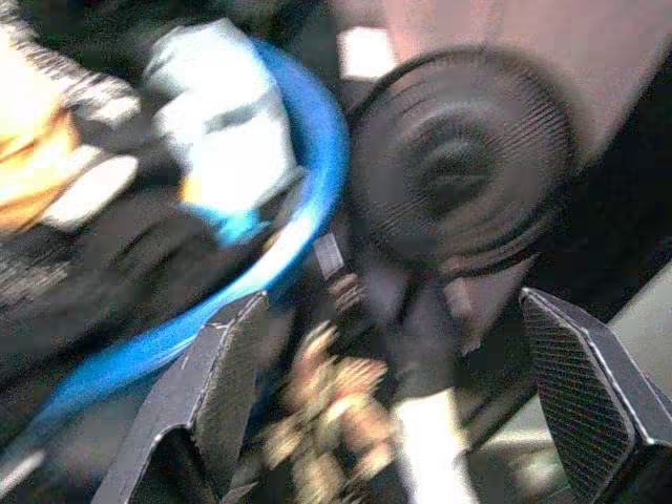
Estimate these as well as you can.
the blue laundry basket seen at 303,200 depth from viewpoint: 268 millimeters.
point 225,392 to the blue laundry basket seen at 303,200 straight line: 197 millimeters.
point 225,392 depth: 81 millimeters.
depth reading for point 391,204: 618 millimeters.
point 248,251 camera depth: 244 millimeters.
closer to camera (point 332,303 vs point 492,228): Point 332,303.
